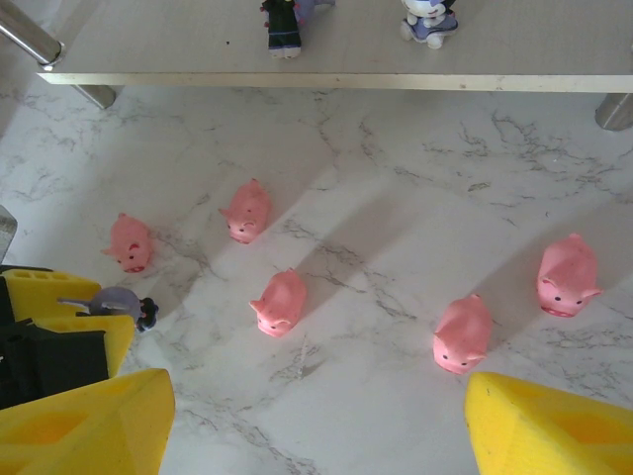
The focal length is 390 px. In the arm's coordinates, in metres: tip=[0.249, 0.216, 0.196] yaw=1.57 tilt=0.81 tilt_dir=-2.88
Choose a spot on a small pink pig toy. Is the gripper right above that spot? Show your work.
Small pink pig toy: at (568, 272)
Going straight down, the gripper lands at: (391, 385)
Gap right in the picture ≈ 0.110 m
Gap up in the picture ≈ 0.063 m
Picture right, in the arm's axes = (cos(yaw), sin(yaw)) = (cos(1.57), sin(1.57)) = (0.001, 1.000)
Picture up, in the arm's axes = (-sin(yaw), cos(yaw)) = (-1.000, 0.001)
Move = gap right · picture right + gap up · picture up = 0.110 · (0.001, 1.000) + 0.063 · (-1.000, 0.001) = (-0.063, 0.110) m
Target = tip + move = (0.249, 0.216) + (-0.063, 0.110) = (0.186, 0.326) m
Length of the move = √((-0.063)² + 0.110²) = 0.127 m
Lined up (within 0.02 m)? 0.127 ≥ 0.02, so no
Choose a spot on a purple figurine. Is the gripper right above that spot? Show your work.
Purple figurine: at (429, 22)
Going straight down, the gripper lands at: (391, 385)
Gap right in the picture ≈ 0.044 m
Gap up in the picture ≈ 0.207 m
Picture right, in the arm's axes = (cos(yaw), sin(yaw)) = (cos(1.57), sin(1.57)) = (0.001, 1.000)
Picture up, in the arm's axes = (-sin(yaw), cos(yaw)) = (-1.000, 0.001)
Move = gap right · picture right + gap up · picture up = 0.044 · (0.001, 1.000) + 0.207 · (-1.000, 0.001) = (-0.207, 0.044) m
Target = tip + move = (0.249, 0.216) + (-0.207, 0.044) = (0.042, 0.260) m
Length of the move = √((-0.207)² + 0.044²) = 0.212 m
Lined up (within 0.02 m)? 0.212 ≥ 0.02, so no
